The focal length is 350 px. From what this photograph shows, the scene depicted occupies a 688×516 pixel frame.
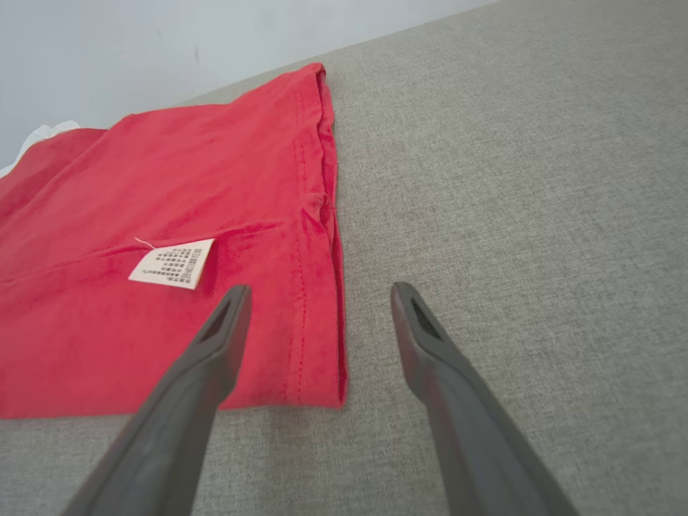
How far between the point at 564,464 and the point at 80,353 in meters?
0.19

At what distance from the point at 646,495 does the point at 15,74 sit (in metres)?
0.73

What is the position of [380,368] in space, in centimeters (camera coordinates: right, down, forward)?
(1.3, 3.9, 12.3)

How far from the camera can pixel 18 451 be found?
13.2 centimetres

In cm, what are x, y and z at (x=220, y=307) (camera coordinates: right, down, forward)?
(-3.5, 1.4, 9.6)

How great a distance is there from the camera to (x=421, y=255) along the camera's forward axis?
147 mm

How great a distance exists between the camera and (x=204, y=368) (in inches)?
3.00

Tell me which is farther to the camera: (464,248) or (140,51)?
(140,51)

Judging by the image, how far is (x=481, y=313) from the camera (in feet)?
0.42

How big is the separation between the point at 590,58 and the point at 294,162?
19.0 cm

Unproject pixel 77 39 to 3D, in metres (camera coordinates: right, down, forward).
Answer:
(-0.348, -0.286, 0.452)

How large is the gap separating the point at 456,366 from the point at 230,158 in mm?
189

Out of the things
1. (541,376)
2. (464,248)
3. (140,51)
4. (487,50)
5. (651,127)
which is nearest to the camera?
(541,376)

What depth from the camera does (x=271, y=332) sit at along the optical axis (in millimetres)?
136

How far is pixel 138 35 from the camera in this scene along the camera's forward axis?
1.501 ft

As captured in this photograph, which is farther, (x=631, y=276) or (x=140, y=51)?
(x=140, y=51)

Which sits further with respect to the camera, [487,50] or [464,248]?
[487,50]

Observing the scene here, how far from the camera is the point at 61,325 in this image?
0.16 meters

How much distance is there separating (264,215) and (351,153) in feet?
0.20

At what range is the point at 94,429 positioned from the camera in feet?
0.43

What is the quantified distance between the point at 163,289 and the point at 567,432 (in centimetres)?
16.7

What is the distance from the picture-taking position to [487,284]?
5.25 inches

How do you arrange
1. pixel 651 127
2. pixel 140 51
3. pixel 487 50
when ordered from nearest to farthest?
pixel 651 127
pixel 487 50
pixel 140 51
